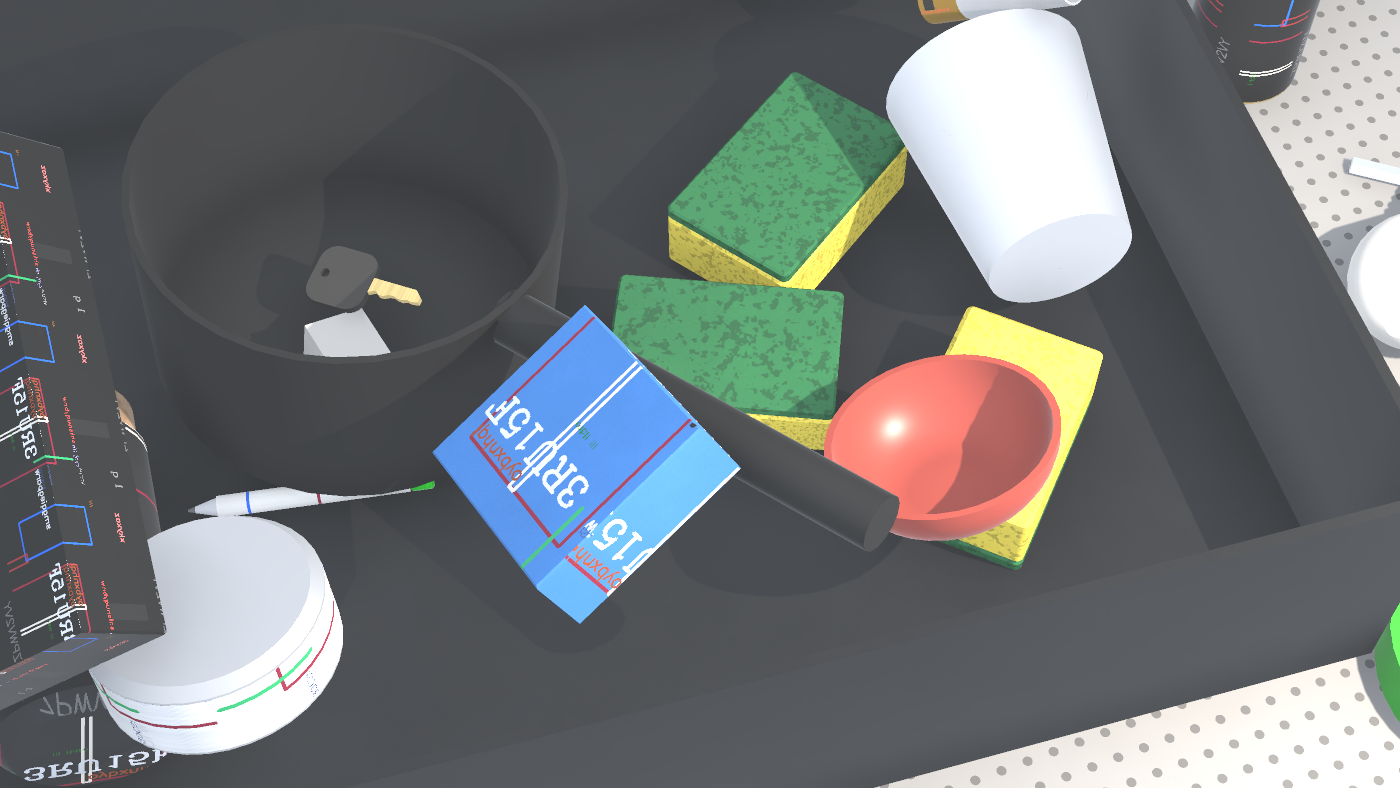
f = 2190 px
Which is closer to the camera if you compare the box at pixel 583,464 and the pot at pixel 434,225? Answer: the box
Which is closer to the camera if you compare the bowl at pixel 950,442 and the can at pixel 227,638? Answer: the can
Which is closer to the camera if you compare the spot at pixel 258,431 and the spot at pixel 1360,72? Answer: the spot at pixel 258,431
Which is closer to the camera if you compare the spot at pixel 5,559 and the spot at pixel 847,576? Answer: the spot at pixel 5,559
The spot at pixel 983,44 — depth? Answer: 879 millimetres
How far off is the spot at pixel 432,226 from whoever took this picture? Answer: 950 millimetres
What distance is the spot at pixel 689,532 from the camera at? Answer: 877 millimetres
